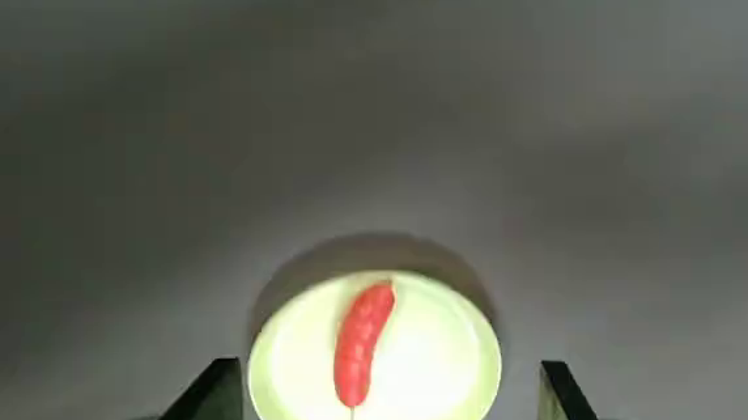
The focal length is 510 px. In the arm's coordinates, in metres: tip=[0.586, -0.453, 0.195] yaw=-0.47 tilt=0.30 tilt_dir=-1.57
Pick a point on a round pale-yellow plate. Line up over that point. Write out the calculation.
Round pale-yellow plate: at (445, 374)
Spot straight below the gripper: (371, 169)
Error right in the image ≈ 0.051 m
Error up in the image ≈ -0.178 m
Image right, in the arm's axes = (cos(yaw), sin(yaw)) = (cos(-0.47), sin(-0.47)) = (0.892, -0.453)
Image up, in the arm's axes = (-sin(yaw), cos(yaw)) = (0.453, 0.892)
Move = error right × image right + error up × image up = 0.051 × (0.892, -0.453) + (-0.178) × (0.453, 0.892) = (-0.035, -0.182) m
Target = tip + move = (0.586, -0.453) + (-0.035, -0.182) = (0.551, -0.635) m
Distance to move = √((-0.035)² + (-0.182)²) = 0.185 m
Lined up already (within 0.02 m)? 0.185 ≥ 0.02, so no
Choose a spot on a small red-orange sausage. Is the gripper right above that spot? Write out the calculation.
Small red-orange sausage: at (362, 344)
Spot straight below the gripper: (371, 169)
Error right in the image ≈ -0.013 m
Error up in the image ≈ -0.131 m
Image right, in the arm's axes = (cos(yaw), sin(yaw)) = (cos(-0.47), sin(-0.47)) = (0.892, -0.453)
Image up, in the arm's axes = (-sin(yaw), cos(yaw)) = (0.453, 0.892)
Move = error right × image right + error up × image up = -0.013 × (0.892, -0.453) + (-0.131) × (0.453, 0.892) = (-0.071, -0.111) m
Target = tip + move = (0.586, -0.453) + (-0.071, -0.111) = (0.515, -0.564) m
Distance to move = √((-0.071)² + (-0.111)²) = 0.132 m
Lined up (within 0.02 m)? 0.132 ≥ 0.02, so no
